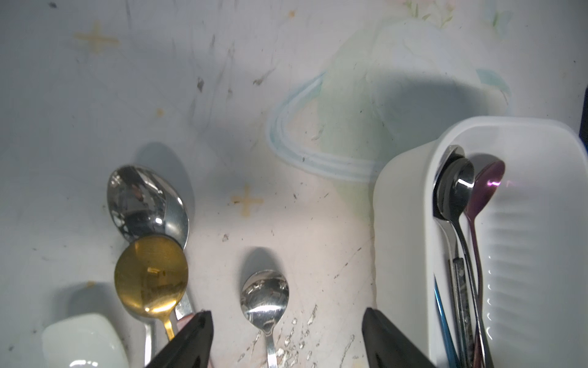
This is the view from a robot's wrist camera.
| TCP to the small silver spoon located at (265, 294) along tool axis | 0.033 metres |
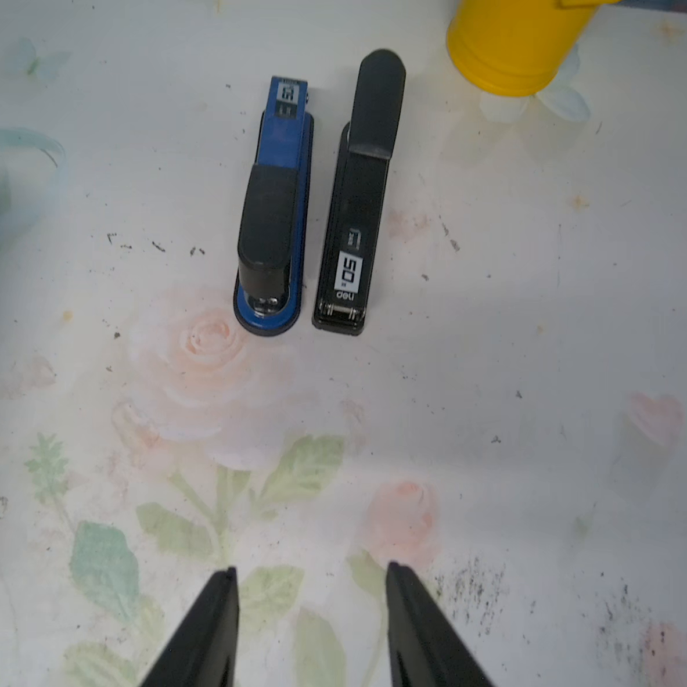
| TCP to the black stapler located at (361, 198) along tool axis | 0.174 metres |
